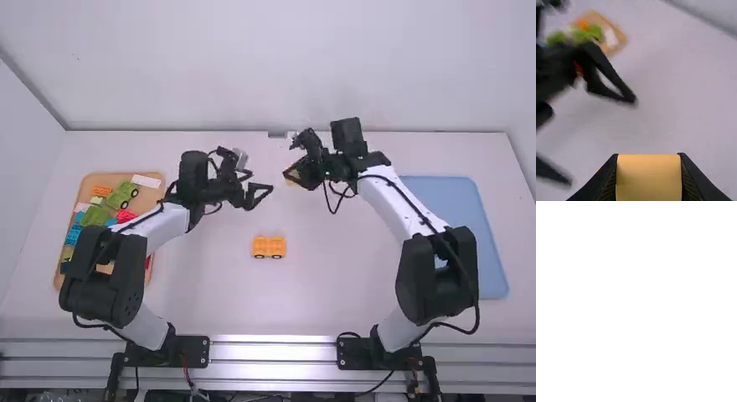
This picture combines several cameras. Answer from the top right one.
Camera-to-yellow block seen at (649, 178) range (centimeters)? Reply in plain English.
Answer:
The estimated depth of the yellow block seen at (649, 178) from the camera is 7.9 cm.
Next: the surface at (542, 62) or the surface at (637, 25), which is closer to the camera? Reply in plain English.
Answer:
Out of the surface at (542, 62) and the surface at (637, 25), closest to the camera is the surface at (542, 62).
Which is the closer of the two, the surface at (628, 54) or the surface at (728, 63)? Reply in plain English.
Answer:
The nearer to the camera, of the surface at (628, 54) and the surface at (728, 63), is the surface at (728, 63).
